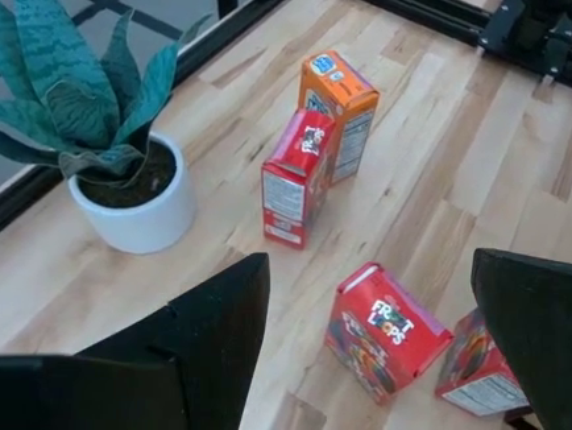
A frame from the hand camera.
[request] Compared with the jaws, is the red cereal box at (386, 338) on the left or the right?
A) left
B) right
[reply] B) right
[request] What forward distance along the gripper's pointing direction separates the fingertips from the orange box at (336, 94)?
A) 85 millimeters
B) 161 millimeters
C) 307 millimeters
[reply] C) 307 millimeters
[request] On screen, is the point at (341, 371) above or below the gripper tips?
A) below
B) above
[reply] A) below
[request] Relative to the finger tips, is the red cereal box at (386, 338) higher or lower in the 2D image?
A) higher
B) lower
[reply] B) lower
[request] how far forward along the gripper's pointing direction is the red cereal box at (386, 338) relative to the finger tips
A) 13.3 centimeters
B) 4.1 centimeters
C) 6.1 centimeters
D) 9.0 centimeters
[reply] A) 13.3 centimeters
